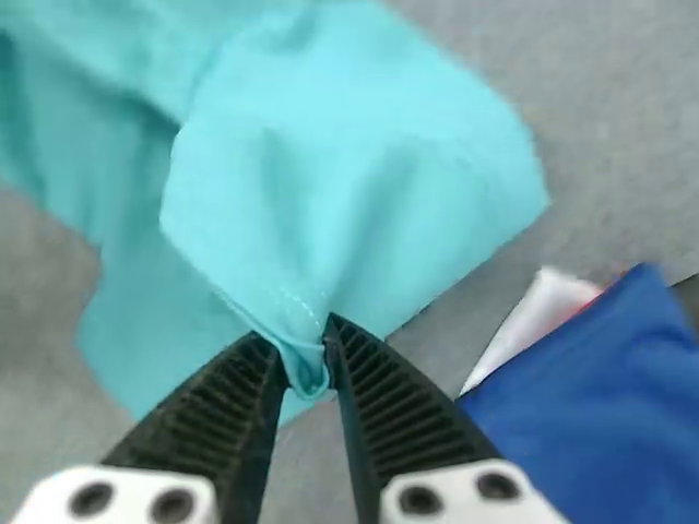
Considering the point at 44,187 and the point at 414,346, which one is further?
the point at 414,346

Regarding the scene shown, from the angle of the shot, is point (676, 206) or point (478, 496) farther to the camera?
point (676, 206)

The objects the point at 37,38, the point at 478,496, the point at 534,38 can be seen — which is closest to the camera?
the point at 478,496

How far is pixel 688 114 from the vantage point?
26.1 centimetres

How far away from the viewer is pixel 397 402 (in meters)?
0.10

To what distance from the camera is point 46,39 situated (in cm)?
20.1

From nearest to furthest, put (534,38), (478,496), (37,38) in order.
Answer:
(478,496)
(37,38)
(534,38)

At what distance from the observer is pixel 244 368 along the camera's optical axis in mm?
107

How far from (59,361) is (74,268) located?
5.1 cm

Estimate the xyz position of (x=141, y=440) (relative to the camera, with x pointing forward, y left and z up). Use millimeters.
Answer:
(86, 35, -32)

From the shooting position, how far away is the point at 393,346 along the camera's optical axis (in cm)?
26.7

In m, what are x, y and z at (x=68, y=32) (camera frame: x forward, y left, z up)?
(0.201, 0.111, 0.091)

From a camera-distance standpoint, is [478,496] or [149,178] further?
[149,178]

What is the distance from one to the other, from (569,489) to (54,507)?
0.683 feet

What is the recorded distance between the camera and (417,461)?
0.08 metres

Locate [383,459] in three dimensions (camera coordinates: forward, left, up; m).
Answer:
(0.085, -0.007, -0.034)

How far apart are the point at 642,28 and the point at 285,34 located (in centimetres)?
18.2

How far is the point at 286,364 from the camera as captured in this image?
0.12 m

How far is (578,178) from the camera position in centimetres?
26.1

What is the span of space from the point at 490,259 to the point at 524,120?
0.239ft

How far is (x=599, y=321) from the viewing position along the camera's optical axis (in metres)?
0.22

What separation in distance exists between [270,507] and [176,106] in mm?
219

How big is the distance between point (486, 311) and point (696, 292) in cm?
10.3
